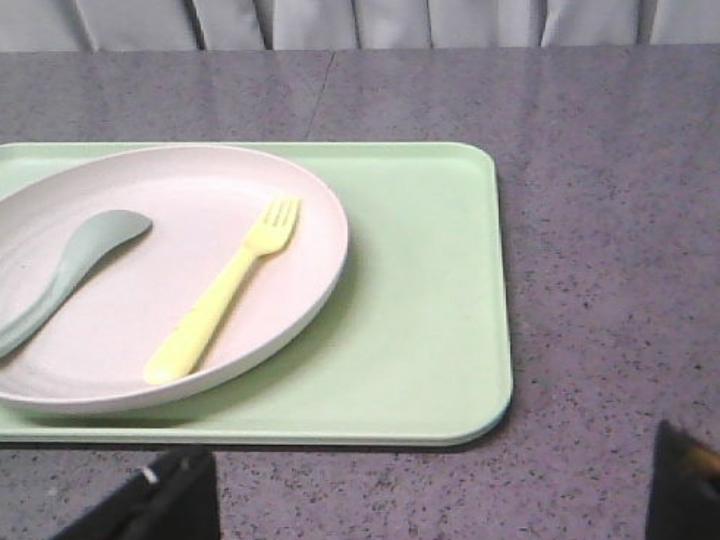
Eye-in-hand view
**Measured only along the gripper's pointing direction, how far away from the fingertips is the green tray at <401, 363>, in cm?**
Estimated 23.0 cm.

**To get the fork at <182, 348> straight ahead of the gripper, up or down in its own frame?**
In the gripper's own frame, pointing straight at the fork at <182, 348> requires the gripper to move down.

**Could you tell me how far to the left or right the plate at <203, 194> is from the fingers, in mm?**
Close to 145 mm left.

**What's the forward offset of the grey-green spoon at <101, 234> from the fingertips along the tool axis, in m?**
Estimated 0.310 m.

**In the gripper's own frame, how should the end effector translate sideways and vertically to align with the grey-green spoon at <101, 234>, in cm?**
It's 18.7 cm left and 4.2 cm down.

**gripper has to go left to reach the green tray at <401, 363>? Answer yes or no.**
yes

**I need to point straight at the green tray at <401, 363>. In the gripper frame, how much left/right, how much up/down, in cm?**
Move the gripper 1.2 cm left and 8.7 cm down.

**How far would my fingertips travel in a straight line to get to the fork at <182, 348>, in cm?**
I'd put it at 28.4 cm.

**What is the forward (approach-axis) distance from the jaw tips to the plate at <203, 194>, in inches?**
14.6 in more.

